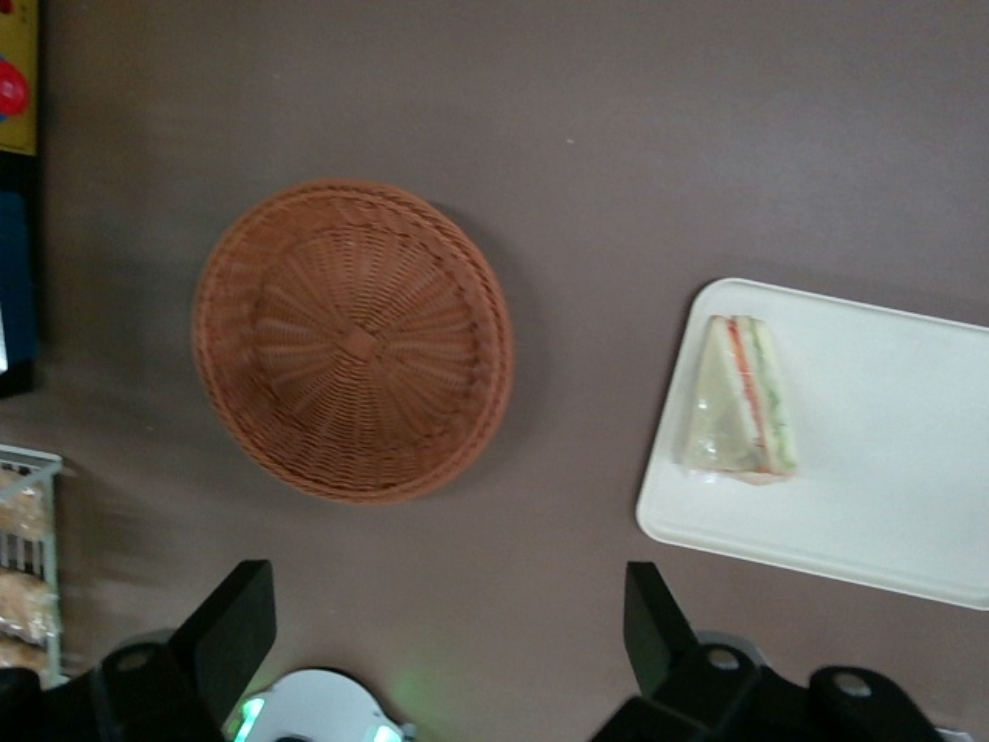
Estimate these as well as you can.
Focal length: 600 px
Input: the round reddish-brown basket how wide
[mm] Leave out the unit.
Output: 290
Input: Estimate the real-world distance between the tray at (884,506) and the round reddish-brown basket at (356,356). [mm] Leave out the unit.
Output: 527
